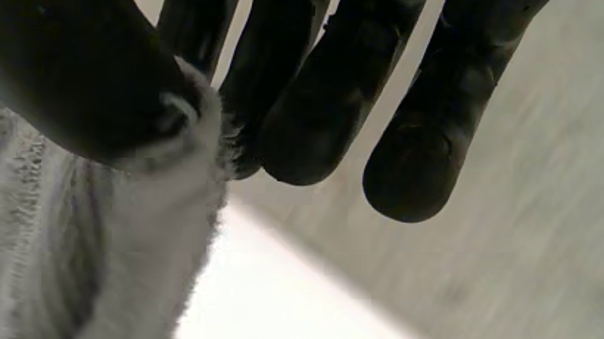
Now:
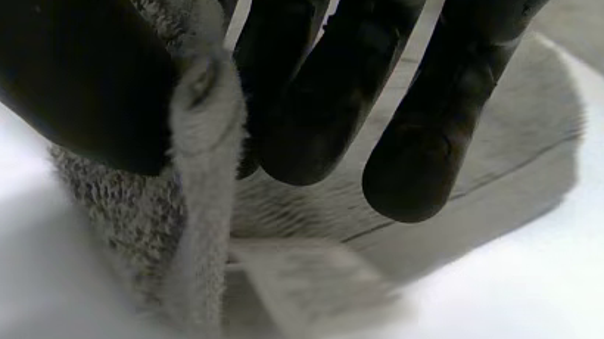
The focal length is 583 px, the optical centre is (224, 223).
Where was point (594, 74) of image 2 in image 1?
out of view
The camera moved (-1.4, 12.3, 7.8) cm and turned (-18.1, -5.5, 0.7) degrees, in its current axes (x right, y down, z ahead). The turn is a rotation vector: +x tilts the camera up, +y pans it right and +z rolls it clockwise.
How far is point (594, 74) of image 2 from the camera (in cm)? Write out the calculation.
Same point in image 1: out of view, so can't triangulate
Depth: about 56.0 cm
